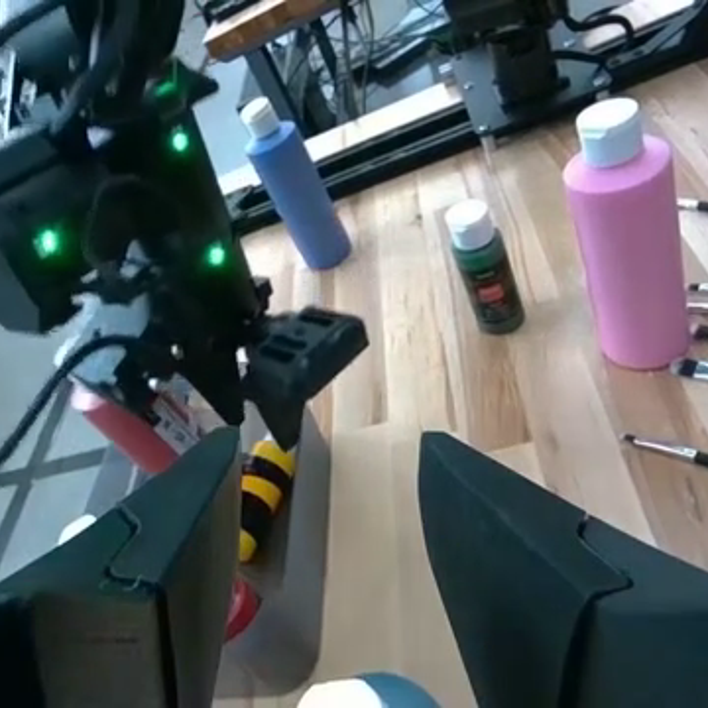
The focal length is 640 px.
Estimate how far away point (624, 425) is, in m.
0.369
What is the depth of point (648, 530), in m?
0.324
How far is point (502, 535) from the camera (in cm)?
7.4
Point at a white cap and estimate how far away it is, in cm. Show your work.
Location: (610, 120)
Endpoints: (609, 99), (609, 166)
Apparent span = 166 − 99 = 67 px
True span ≈ 3.2 cm
Distance = focal length × true span ÷ apparent span = 640 × 3.2 ÷ 67 = 30.6 cm
